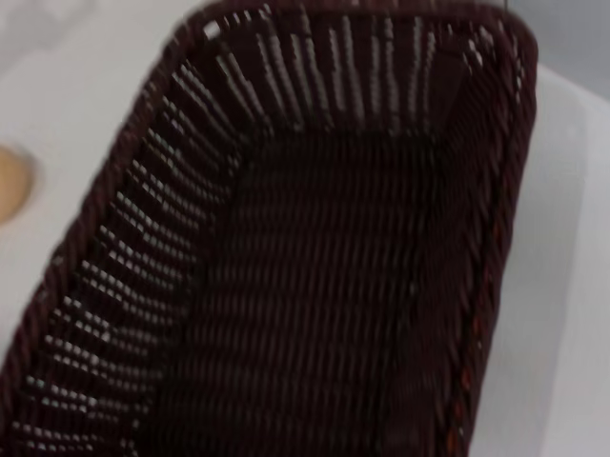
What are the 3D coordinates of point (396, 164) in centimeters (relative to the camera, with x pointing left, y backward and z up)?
(-5.8, -39.4, 4.5)

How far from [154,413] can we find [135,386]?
2.1 cm

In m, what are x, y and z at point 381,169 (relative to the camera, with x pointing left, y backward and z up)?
(-0.048, -0.395, 0.041)

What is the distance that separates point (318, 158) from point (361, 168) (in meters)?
0.03

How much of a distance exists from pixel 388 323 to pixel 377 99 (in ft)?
0.49

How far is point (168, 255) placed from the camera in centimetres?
38.4

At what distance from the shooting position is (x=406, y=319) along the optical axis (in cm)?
34.3

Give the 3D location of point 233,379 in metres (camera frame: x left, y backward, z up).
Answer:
(0.048, -0.361, -0.093)

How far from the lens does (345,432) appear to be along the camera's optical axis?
0.33m

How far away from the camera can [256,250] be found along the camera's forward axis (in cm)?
39.3

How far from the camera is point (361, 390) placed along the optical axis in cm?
33.7

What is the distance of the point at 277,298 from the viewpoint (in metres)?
0.38

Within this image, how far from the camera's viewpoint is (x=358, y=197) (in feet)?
1.28

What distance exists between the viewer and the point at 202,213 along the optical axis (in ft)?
1.33

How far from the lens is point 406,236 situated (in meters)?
0.37

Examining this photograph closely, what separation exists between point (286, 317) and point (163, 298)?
0.274 feet

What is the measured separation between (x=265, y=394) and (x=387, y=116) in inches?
7.90

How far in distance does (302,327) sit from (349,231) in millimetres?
70
